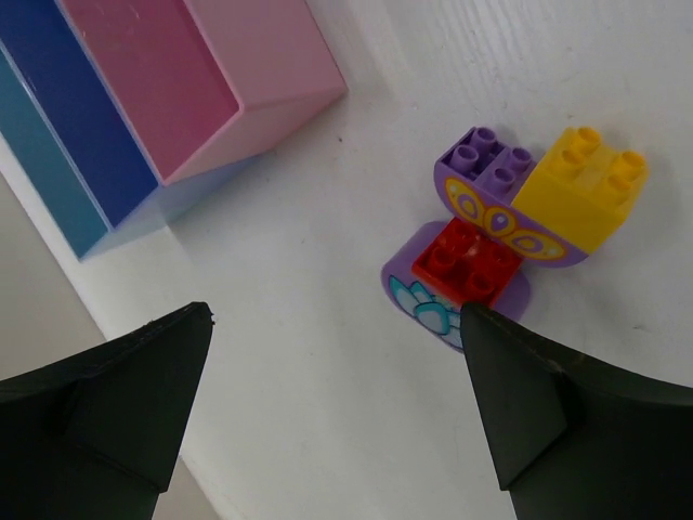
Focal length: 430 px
Suppose the red brick at (471, 257) leans over sideways onto the yellow brick at (579, 184). Which side of the red brick at (471, 257) should be propped, left or right, camera's view?

right

Sharing only one half of the picture, right or left, which half would mostly show the yellow brick at (579, 184)?

right

